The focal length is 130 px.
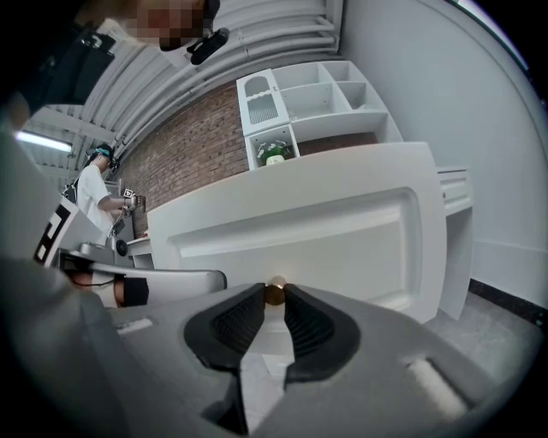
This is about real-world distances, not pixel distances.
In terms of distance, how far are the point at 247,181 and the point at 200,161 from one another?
1.385 m

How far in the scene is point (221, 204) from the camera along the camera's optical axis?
4.91 inches

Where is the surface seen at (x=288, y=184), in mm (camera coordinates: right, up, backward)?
(12, 31, -111)

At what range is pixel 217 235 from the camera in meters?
0.130

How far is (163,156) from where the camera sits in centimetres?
127.3

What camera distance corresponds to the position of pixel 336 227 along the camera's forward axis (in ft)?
0.352

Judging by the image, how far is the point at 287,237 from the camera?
0.115 metres

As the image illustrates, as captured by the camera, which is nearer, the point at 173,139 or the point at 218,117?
the point at 218,117

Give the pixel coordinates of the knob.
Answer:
(275, 294)

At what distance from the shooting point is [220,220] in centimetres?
12.4

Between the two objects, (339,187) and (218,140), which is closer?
(339,187)

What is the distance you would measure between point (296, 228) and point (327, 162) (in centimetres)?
6.5

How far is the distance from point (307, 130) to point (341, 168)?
0.894 meters

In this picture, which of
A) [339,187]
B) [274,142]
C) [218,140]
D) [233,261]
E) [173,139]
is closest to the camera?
[339,187]

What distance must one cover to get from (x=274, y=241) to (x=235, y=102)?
1693 mm

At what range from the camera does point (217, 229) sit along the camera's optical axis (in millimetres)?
127

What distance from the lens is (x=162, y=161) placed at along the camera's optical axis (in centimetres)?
127.4

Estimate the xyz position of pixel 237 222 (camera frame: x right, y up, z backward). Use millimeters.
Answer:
(-36, -3, -122)
